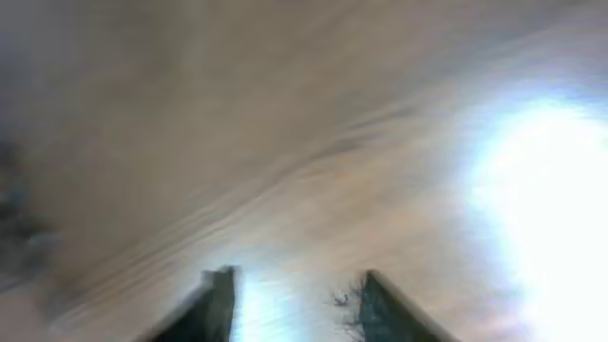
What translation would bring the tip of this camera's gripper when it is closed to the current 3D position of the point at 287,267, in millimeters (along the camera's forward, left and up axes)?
(219, 14, -64)

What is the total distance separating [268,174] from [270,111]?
5.7cm

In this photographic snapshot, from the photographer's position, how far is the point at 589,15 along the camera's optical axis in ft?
0.658

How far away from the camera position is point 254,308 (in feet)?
1.120

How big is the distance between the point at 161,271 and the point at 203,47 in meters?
0.246

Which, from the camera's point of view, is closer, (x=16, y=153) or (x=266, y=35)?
(x=266, y=35)

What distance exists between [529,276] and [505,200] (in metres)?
0.081

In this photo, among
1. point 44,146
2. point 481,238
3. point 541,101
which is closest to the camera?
point 541,101

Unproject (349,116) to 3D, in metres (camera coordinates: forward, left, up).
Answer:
(0.249, -0.039, 0.043)

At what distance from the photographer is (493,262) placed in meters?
0.275

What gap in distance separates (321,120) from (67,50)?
0.232 metres

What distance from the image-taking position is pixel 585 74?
21.2 centimetres

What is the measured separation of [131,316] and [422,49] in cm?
43.4

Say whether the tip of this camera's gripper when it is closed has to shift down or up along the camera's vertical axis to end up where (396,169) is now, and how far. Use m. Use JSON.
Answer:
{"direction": "up", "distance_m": 0.035}

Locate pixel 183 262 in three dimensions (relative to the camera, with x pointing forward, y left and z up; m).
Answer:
(0.334, 0.128, -0.101)

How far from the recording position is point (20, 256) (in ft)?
1.230

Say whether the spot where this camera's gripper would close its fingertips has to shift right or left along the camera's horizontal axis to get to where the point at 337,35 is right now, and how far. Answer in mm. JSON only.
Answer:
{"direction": "right", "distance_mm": 27}

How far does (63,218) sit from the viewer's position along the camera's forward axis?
34.1 centimetres

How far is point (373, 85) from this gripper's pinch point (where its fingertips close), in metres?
0.183

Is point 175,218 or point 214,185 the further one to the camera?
point 175,218

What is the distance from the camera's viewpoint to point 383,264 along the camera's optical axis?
29.4cm

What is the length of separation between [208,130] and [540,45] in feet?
0.853

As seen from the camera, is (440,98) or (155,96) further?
(155,96)

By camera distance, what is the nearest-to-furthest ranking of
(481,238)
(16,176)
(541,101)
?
(541,101) → (481,238) → (16,176)

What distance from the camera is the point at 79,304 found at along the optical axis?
39.0 centimetres

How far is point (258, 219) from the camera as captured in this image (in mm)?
299

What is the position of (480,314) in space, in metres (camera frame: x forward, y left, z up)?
(0.297, -0.174, -0.141)
